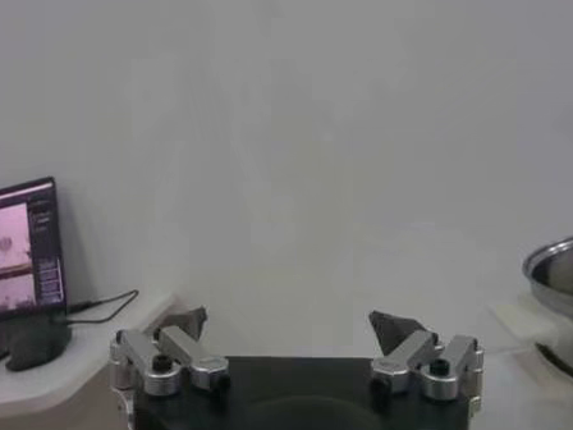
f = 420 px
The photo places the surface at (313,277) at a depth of 28.9 in.
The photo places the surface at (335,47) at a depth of 27.1 in.
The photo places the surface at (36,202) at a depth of 29.8 in.
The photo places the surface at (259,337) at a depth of 29.8 in.
